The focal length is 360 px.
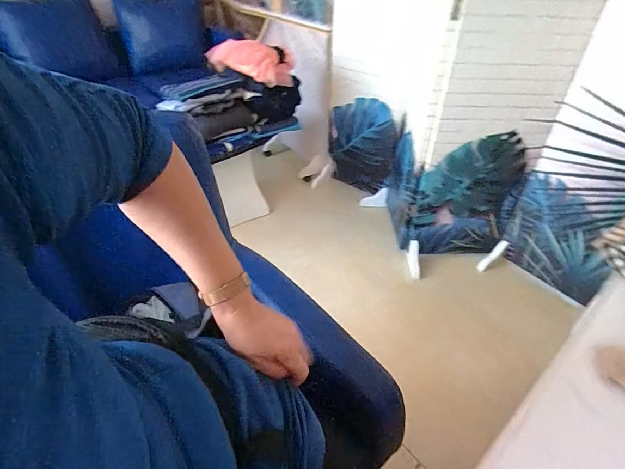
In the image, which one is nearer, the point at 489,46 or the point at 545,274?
the point at 489,46

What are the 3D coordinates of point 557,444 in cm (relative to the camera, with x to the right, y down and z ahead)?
(18.7, 16.0, 26.2)

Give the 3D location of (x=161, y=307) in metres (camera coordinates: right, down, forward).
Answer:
(-0.235, 0.114, 0.565)

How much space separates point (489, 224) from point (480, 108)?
19.27 inches

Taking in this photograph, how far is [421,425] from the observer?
1095mm

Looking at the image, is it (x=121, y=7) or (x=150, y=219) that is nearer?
(x=150, y=219)

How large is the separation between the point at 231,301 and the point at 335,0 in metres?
1.527

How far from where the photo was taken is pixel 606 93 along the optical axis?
1.080 metres

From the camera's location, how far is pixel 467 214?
1.418 meters

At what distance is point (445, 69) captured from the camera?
1.127m

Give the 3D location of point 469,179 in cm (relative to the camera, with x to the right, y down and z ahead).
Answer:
(59.4, -20.6, 133.2)

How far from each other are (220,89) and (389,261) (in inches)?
37.29

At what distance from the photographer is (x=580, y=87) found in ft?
3.677

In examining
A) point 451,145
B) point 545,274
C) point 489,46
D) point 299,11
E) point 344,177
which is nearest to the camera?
point 489,46

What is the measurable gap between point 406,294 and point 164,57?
6.205 feet

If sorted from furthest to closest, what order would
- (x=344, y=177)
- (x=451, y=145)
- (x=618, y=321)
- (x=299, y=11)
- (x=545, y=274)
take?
(x=344, y=177) → (x=299, y=11) → (x=545, y=274) → (x=451, y=145) → (x=618, y=321)

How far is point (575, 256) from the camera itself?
128.8 cm

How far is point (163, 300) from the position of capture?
22.12 inches

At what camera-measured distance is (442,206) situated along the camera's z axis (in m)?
1.399

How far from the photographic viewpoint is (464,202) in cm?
138.8

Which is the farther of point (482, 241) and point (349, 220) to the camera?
point (349, 220)

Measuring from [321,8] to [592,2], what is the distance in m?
1.034

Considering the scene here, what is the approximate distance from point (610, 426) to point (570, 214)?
4.077 feet
